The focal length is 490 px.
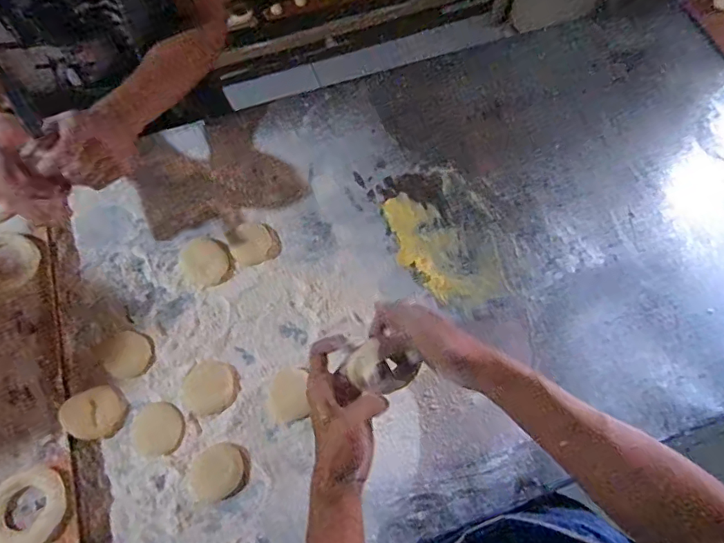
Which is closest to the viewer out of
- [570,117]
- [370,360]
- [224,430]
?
[370,360]

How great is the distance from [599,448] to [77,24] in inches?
30.17

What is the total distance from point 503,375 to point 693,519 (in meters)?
0.178

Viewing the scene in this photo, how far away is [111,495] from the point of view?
54.0 cm

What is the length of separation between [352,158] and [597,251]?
1.179 feet

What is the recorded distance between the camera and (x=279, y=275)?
0.635 metres

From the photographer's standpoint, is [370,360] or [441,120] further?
[441,120]

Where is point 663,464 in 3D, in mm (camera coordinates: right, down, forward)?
(250, 160, 407)

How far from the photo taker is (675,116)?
73.4 cm

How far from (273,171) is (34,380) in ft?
1.282

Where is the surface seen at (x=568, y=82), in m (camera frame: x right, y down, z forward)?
(0.321, -0.294, 0.765)

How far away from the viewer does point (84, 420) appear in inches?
21.69

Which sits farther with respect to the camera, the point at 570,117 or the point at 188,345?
the point at 570,117

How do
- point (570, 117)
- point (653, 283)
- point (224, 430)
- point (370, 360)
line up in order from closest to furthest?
point (370, 360) < point (224, 430) < point (653, 283) < point (570, 117)

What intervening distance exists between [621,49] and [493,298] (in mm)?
498

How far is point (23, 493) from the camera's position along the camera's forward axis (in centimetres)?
51.7

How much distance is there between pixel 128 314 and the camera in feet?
2.022

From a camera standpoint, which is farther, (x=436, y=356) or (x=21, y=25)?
(x=21, y=25)

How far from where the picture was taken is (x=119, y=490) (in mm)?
544

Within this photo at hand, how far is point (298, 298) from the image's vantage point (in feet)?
2.045

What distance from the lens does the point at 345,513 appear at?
1.393 feet

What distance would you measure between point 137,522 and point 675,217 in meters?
0.764

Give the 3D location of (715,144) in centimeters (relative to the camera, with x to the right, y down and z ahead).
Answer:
(51.5, -18.6, 71.5)
